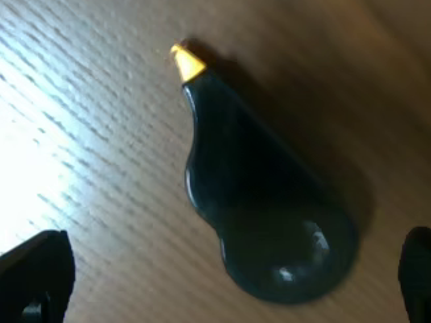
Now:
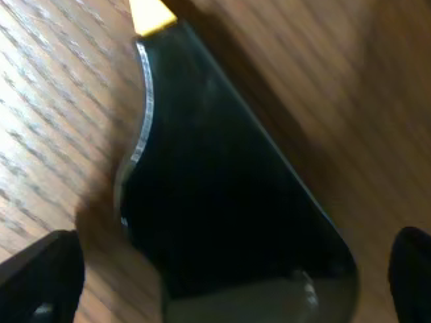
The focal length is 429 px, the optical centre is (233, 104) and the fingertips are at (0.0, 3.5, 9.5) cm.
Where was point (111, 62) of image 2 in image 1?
[173, 99]
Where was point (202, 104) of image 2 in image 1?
[228, 121]
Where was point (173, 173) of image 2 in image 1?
[214, 168]
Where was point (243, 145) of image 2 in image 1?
[259, 146]
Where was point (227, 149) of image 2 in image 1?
[248, 149]
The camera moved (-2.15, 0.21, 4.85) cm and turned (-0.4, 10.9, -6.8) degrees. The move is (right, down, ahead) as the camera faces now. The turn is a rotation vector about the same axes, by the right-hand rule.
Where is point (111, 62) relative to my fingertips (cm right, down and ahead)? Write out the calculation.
In image 1: (173, 99)
Lens distortion: small
Corrected for the turn = (173, 99) rotated by (0.4, -10.9, 6.8) degrees = (88, 83)
Disparity in x = 88 - 111 = -23 px
Pixels from centre = 88 - 233 = -145 px
Depth = (focal length * move right - pixels from centre * move ahead) / disparity = (429 * (-2.15) - (-145) * 4.85) / (-23) = (-922.35 - (-703.25)) / (-23) = -219.1 / (-23) = 9.5 cm
Right of the camera = (x - centre x) * depth / focal length = (111 - 233) * 9.5 / 429 = -2.7 cm
Down from the camera = (y - centre y) * depth / focal length = (62 - 104) * 9.5 / 429 = -0.9 cm
From the fingertips = (right, down, depth) - fingertips = (-2.7, -0.9, 9.5) - (0.0, 3.5, 9.5) = (-2.7, -4.4, 0.0) cm
Between the fingers? no
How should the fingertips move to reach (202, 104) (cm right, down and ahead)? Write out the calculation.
In image 1: (228, 121)
Lens distortion: small
Corrected for the turn = (228, 121) rotated by (0.4, -10.9, 6.8) degrees = (144, 113)
Disparity in x = 144 - 202 = -58 px
Pixels from centre = 144 - 233 = -89 px
Depth = (focal length * move right - pixels from centre * move ahead) / disparity = (429 * (-2.15) - (-89) * 4.85) / (-58) = (-922.35 - (-431.65)) / (-58) = -490.7 / (-58) = 8.5 cm
Right of the camera = (x - centre x) * depth / focal length = (202 - 233) * 8.5 / 429 = -0.6 cm
Down from the camera = (y - centre y) * depth / focal length = (104 - 104) * 8.5 / 429 = 0.0 cm
From the fingertips = (right, down, depth) - fingertips = (-0.6, 0.0, 8.5) - (0.0, 3.5, 9.5) = (-0.6, -3.5, -1.0) cm
Between the fingers? no
